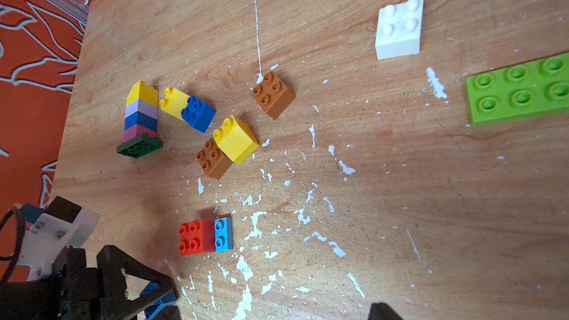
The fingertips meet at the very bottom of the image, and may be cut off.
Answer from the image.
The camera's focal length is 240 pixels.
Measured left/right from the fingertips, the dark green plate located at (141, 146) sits 20 cm left.
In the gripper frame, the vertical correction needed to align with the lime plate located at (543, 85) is 7 cm up.
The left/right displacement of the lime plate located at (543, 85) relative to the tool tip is 16 cm right.
